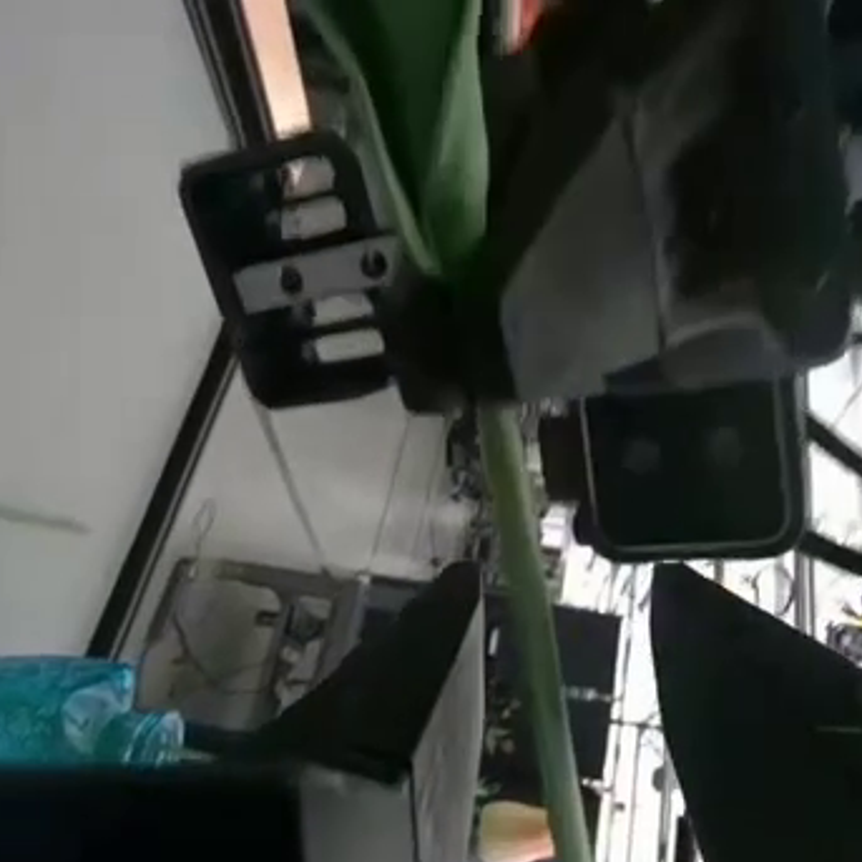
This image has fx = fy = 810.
The stem located at (529, 586) lies roughly 0.016 m from the fingertips.
